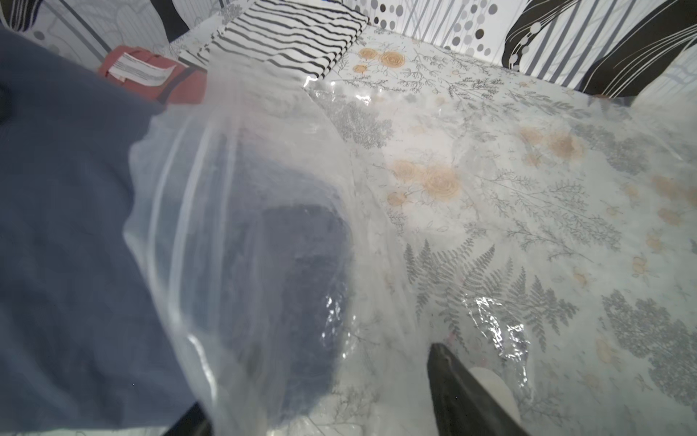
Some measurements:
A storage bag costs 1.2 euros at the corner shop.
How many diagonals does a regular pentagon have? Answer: A regular pentagon has five diagonals.
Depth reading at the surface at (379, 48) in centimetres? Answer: 39.6
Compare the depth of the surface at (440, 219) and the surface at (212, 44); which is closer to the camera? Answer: surface at (440, 219)
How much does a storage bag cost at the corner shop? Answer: 1.2 euros
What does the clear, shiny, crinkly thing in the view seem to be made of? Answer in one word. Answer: Plastic
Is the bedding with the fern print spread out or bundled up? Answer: It is spread out across the surface.
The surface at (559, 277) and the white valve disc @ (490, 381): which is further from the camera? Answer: surface at (559, 277)
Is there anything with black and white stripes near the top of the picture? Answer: Yes, there is a black-and-white striped fabric item near the top.
